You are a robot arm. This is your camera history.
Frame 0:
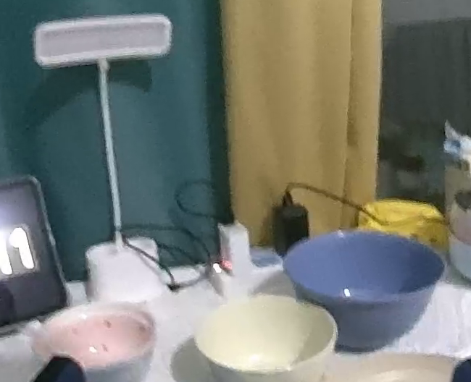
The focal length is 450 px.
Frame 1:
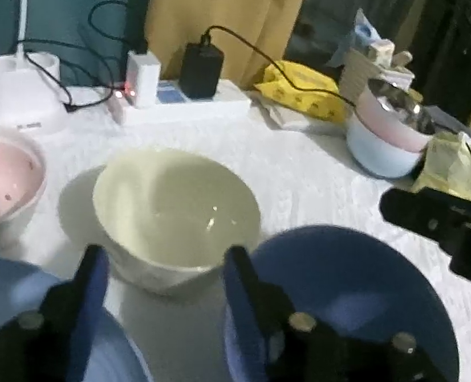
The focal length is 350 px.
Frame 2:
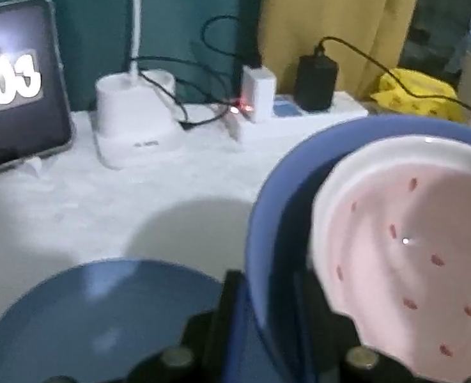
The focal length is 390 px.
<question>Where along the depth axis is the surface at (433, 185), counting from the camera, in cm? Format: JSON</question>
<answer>{"result_cm": 16.9}</answer>
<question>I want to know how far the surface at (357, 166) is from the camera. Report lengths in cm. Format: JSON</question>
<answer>{"result_cm": 15.6}</answer>
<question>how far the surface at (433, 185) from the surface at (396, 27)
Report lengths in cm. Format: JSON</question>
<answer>{"result_cm": 41.6}</answer>
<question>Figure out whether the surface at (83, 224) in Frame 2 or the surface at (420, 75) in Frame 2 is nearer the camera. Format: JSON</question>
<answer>{"result": "surface at (83, 224) in Frame 2"}</answer>
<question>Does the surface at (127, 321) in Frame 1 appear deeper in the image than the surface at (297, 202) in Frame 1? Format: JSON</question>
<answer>{"result": false}</answer>
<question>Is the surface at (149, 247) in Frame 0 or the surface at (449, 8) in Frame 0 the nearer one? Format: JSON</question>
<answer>{"result": "surface at (149, 247) in Frame 0"}</answer>
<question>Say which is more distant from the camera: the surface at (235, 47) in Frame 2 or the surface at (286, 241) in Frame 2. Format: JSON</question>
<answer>{"result": "surface at (235, 47) in Frame 2"}</answer>
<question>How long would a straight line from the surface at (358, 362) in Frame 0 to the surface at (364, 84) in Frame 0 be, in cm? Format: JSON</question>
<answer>{"result_cm": 38.6}</answer>
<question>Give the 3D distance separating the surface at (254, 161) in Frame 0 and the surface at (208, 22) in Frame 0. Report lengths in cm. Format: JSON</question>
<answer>{"result_cm": 20.3}</answer>
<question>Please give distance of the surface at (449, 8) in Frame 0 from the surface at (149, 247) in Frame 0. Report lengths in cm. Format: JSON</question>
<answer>{"result_cm": 100.6}</answer>
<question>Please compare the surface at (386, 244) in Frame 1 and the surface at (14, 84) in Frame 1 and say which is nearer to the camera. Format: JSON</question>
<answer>{"result": "surface at (386, 244) in Frame 1"}</answer>
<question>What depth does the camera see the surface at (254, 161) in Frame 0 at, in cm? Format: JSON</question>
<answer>{"result_cm": 59.5}</answer>
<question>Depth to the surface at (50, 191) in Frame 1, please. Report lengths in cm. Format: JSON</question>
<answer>{"result_cm": 29.1}</answer>
